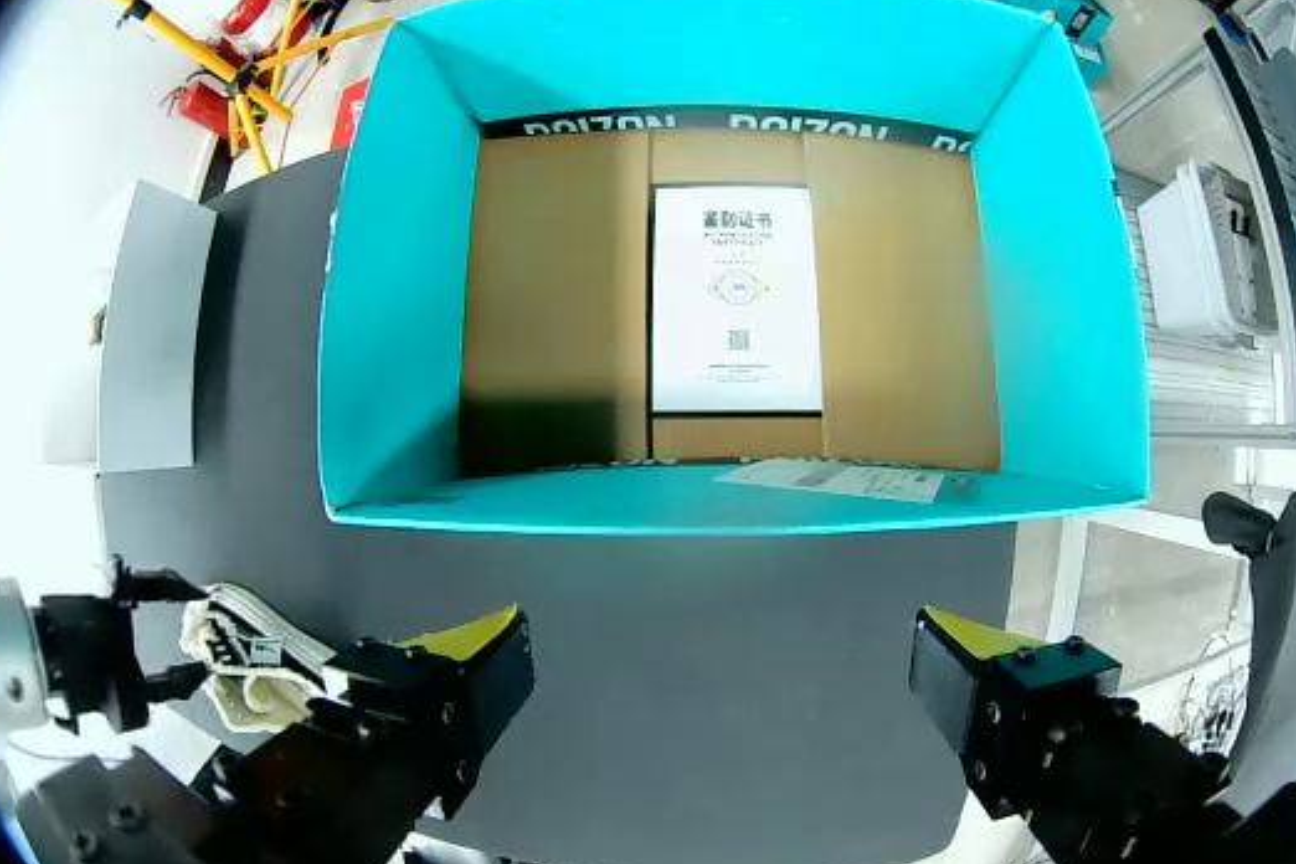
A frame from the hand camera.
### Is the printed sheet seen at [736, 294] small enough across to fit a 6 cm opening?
No

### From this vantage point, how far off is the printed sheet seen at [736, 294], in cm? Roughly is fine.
35 cm

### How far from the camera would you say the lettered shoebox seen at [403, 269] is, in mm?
255 mm

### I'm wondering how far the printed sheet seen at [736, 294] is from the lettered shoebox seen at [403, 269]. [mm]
218 mm

